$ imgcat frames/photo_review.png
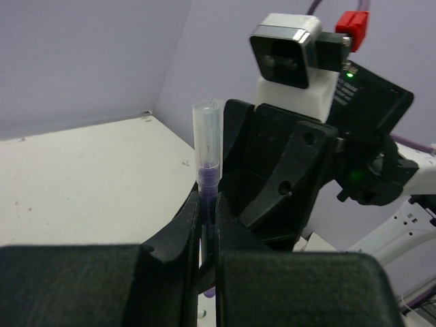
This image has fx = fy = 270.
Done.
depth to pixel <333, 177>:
9.8in
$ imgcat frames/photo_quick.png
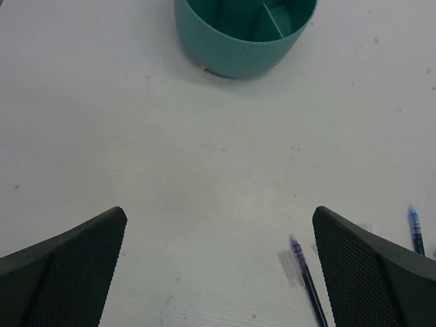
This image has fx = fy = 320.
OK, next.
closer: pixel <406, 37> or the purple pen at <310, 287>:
the purple pen at <310, 287>
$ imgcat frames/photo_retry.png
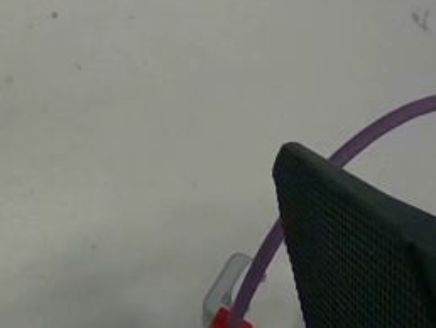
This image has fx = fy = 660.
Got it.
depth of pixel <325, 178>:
5.1in
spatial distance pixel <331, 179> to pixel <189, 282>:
15.6in
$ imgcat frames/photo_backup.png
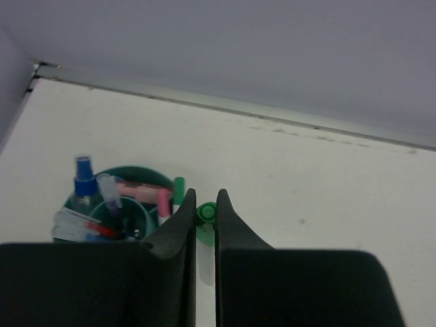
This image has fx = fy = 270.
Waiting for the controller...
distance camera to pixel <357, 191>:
16.5in
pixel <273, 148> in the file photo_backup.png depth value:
17.2in
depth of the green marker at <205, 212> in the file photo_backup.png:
5.4in
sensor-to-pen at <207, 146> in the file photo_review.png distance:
4.9in
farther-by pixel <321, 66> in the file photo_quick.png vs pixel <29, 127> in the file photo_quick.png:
2.9in
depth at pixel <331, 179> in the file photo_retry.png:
5.0in
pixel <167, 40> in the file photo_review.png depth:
34.4in
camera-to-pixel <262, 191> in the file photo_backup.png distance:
16.1in
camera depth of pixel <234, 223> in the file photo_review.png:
3.9in
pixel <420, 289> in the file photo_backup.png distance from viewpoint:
14.7in
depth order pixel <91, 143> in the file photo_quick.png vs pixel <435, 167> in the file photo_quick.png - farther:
pixel <435, 167> in the file photo_quick.png
